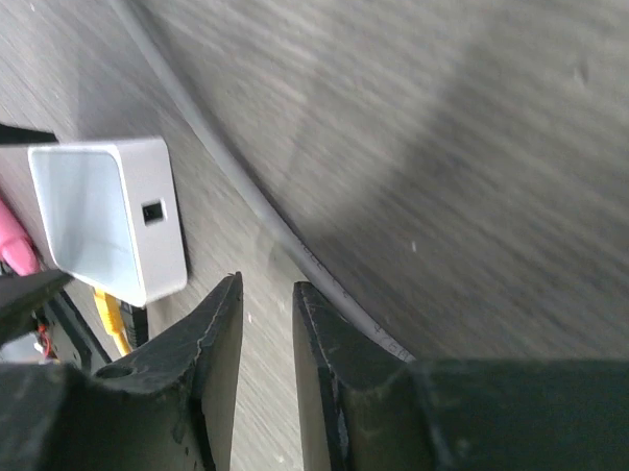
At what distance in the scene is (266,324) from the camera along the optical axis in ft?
0.571

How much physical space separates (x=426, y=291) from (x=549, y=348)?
30 millimetres

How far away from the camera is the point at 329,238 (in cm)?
13.7

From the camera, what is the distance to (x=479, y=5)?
91 mm

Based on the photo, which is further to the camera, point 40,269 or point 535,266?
point 40,269

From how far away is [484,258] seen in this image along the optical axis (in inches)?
4.22

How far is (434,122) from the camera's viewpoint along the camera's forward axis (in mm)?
104

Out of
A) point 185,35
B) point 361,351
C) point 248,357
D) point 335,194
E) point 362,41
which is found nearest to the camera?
point 361,351

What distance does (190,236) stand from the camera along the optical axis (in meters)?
0.192

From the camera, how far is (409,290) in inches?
4.87

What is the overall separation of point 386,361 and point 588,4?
70 mm

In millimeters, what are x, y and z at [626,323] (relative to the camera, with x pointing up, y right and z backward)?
(-17, 60, -92)

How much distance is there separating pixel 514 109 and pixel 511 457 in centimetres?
7.8

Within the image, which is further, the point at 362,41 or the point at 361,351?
the point at 362,41

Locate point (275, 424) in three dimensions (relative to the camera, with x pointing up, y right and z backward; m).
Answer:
(-0.082, -0.017, -0.194)

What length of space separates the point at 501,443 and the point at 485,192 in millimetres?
78

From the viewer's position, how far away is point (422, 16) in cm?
9.8
